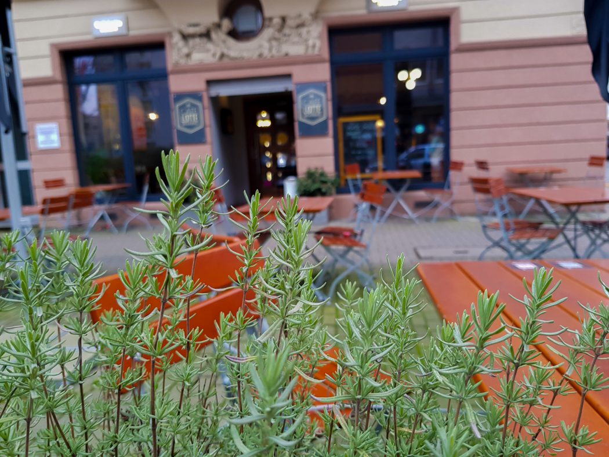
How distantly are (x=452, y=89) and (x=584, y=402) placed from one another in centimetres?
889

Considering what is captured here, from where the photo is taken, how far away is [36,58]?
9734 mm

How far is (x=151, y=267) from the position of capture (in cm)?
86

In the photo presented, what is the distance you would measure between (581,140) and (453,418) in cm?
1003

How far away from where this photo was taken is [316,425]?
0.90 meters

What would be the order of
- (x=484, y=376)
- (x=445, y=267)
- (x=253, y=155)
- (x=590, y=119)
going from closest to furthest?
(x=484, y=376), (x=445, y=267), (x=590, y=119), (x=253, y=155)

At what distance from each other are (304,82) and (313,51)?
0.61 m

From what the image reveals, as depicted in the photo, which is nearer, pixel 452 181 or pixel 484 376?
pixel 484 376

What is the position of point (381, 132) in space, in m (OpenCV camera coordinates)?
(1.66, -2.06, 9.71)

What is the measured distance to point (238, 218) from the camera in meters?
4.91

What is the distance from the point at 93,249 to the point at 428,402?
2.36ft

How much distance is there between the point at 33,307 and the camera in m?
0.85

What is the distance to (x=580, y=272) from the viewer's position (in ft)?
7.38

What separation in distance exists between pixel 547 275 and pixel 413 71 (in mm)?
9457

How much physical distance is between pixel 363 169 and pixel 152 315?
9301 millimetres

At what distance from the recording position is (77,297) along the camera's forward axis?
2.96 feet

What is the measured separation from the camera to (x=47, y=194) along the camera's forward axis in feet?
32.6

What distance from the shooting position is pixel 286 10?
8922 millimetres

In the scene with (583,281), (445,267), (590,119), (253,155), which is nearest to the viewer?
(583,281)

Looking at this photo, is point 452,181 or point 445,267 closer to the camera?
point 445,267

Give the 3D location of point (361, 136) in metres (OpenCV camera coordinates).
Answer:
(1.23, -1.98, 9.76)

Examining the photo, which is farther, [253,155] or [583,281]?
[253,155]

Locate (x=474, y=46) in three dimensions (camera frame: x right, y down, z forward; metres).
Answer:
(3.33, -3.57, 8.88)
